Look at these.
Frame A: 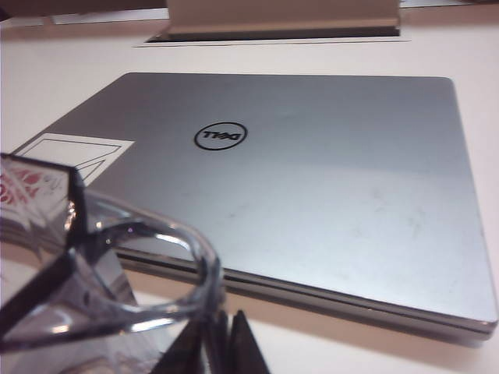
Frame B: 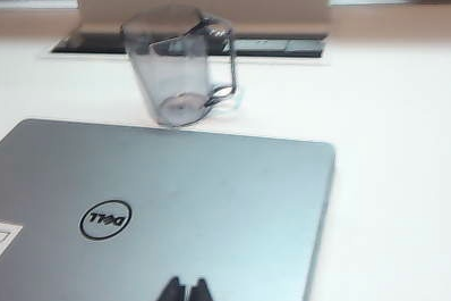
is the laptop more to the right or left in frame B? left
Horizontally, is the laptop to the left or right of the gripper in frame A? right
